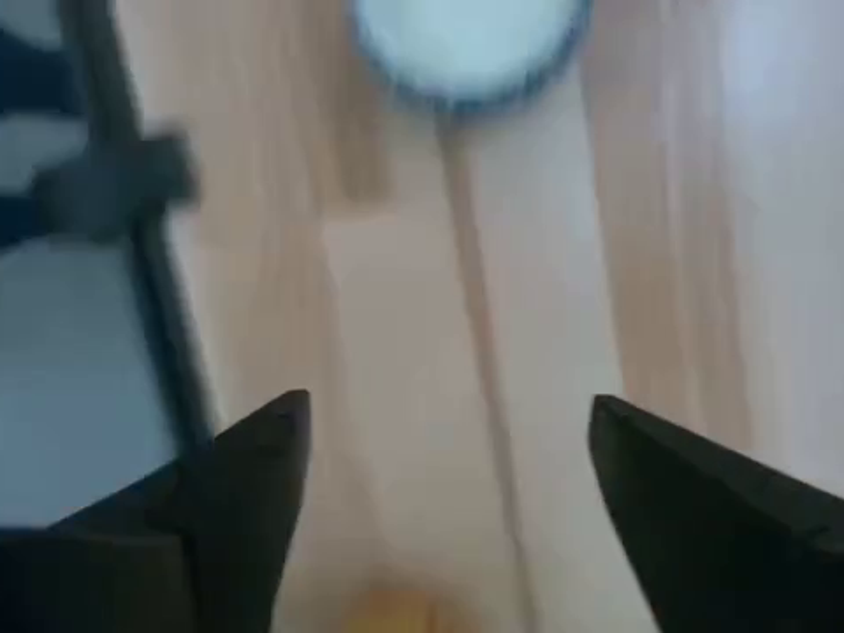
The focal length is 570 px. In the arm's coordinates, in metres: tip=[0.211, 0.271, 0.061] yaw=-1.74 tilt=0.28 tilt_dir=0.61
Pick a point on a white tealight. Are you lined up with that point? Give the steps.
White tealight: at (458, 46)
Spot straight below the gripper: (478, 339)
Error right in the image ≈ -0.005 m
Error up in the image ≈ 0.078 m
Image right, in the arm's axes = (cos(yaw), sin(yaw)) = (cos(-1.74), sin(-1.74)) = (-0.168, -0.986)
Image up, in the arm's axes = (-sin(yaw), cos(yaw)) = (0.986, -0.168)
Move = error right * image right + error up * image up = -0.005 * (-0.168, -0.986) + 0.078 * (0.986, -0.168) = (0.078, -0.008) m
New position = tip + move = (0.211, 0.271) + (0.078, -0.008) = (0.289, 0.263) m
Length of the move = sqrt(0.078^2 + (-0.008)^2) = 0.078 m
Lined up (within 0.02 m)? 0.078 >= 0.02, so no
